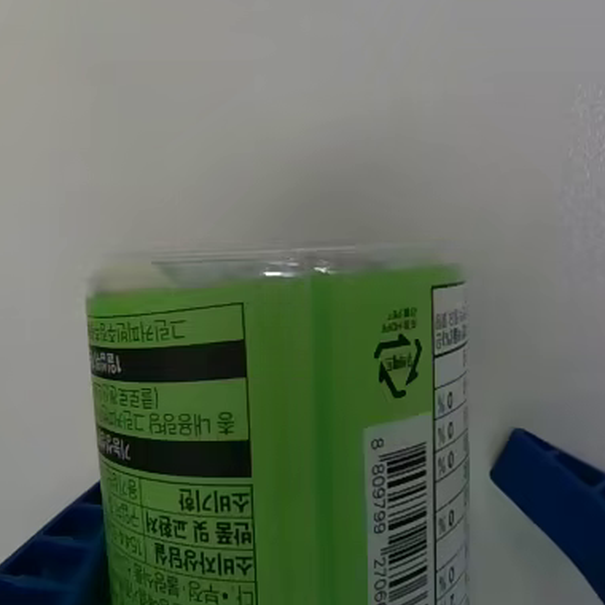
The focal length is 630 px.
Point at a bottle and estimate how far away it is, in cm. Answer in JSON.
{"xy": [274, 529], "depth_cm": 8.1}
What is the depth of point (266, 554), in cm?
8.2
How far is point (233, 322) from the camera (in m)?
0.08
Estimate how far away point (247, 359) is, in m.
0.08
